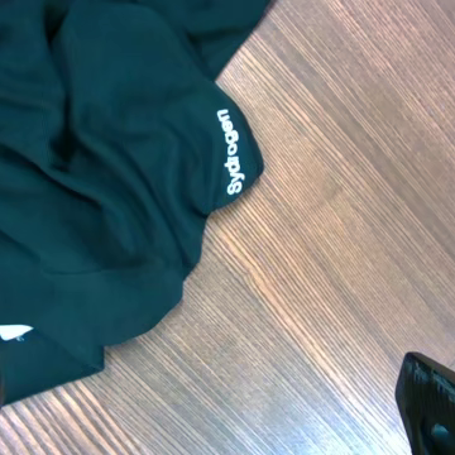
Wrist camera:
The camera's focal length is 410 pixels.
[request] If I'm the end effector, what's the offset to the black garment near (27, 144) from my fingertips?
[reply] The move is 3.5 inches to the left, 0.7 inches up and 5.4 inches forward.
